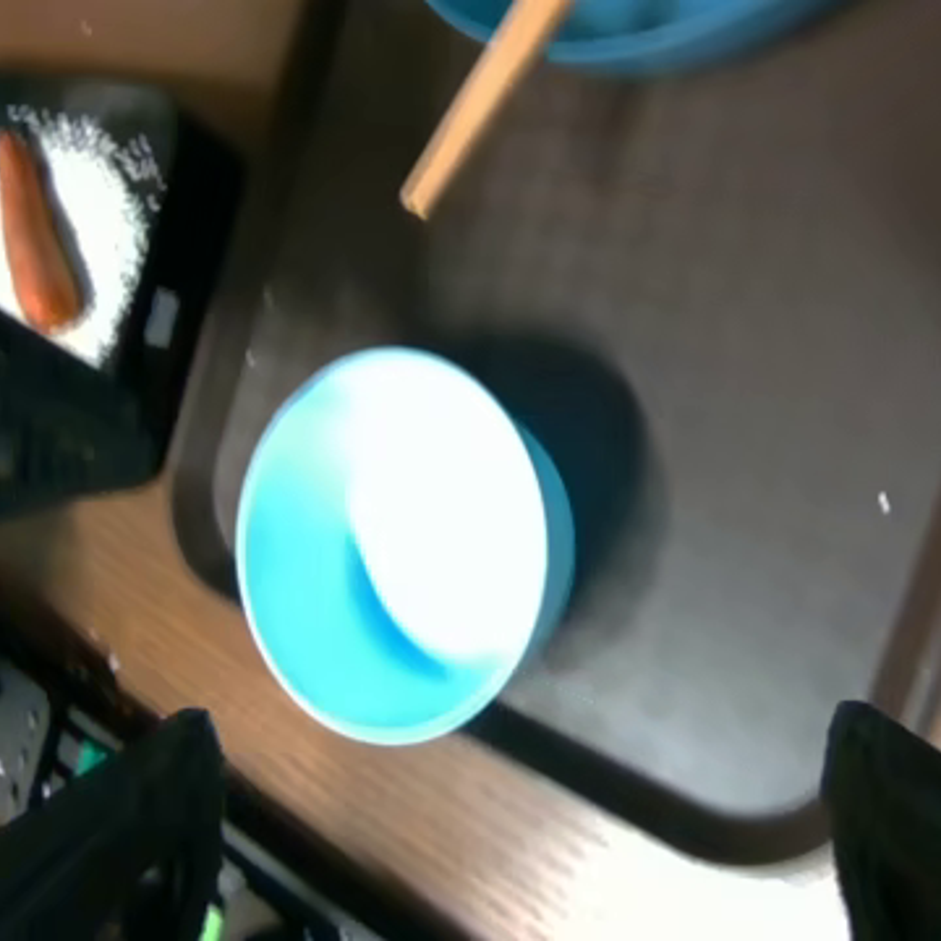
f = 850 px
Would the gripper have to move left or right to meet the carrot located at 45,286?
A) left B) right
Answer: A
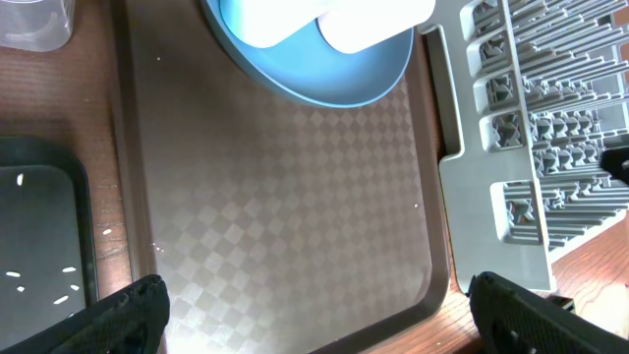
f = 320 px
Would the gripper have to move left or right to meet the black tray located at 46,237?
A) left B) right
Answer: A
